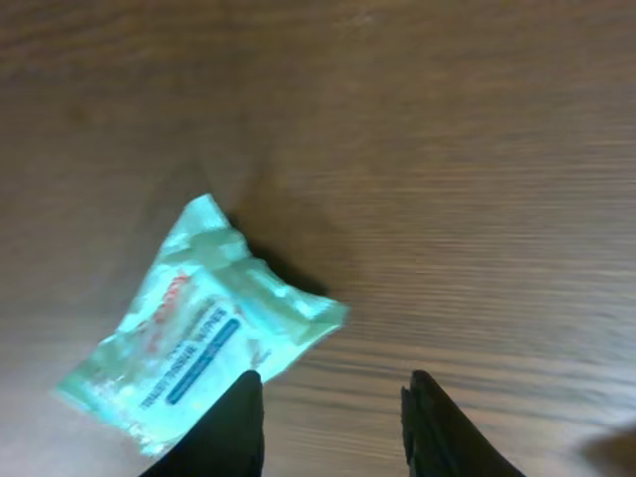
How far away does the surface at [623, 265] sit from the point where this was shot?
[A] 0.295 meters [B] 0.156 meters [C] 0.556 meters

B

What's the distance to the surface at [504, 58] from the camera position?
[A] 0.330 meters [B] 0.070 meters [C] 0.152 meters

C

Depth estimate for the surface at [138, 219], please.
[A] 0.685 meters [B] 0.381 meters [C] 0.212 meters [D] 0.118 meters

C

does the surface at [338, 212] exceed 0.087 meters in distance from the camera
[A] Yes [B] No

A

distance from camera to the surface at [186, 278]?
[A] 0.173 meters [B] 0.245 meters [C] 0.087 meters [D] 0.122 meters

A

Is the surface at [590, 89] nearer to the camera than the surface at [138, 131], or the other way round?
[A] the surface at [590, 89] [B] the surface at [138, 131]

A

